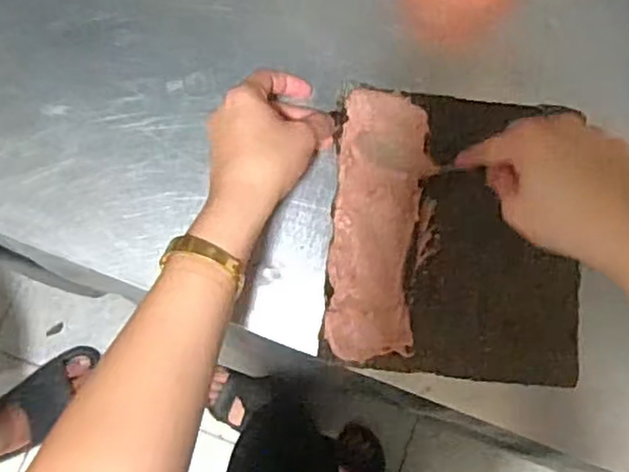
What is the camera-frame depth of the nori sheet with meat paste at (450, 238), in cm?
48.2
